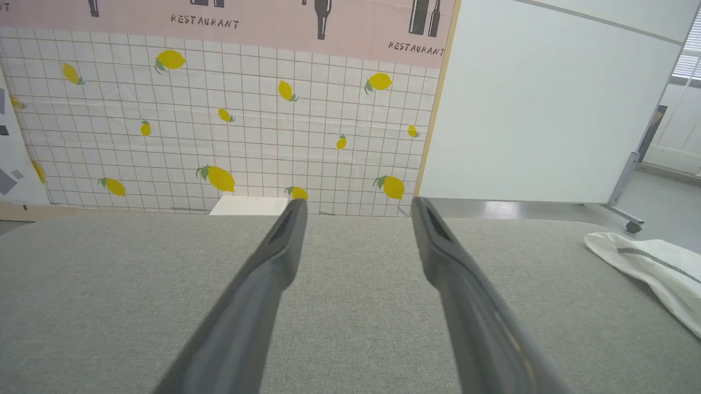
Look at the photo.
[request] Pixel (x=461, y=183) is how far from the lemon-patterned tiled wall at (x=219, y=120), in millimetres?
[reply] 1003 mm or so.
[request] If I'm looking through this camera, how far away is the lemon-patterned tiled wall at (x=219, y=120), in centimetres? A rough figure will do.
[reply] 81 cm.
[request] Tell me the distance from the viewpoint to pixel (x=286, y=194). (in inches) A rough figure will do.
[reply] I'd say 37 in.
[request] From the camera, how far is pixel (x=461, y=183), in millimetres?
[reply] Close to 1208 mm.
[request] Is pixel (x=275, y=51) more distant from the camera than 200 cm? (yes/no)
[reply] no
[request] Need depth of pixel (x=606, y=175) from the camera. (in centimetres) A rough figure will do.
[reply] The depth is 129 cm.
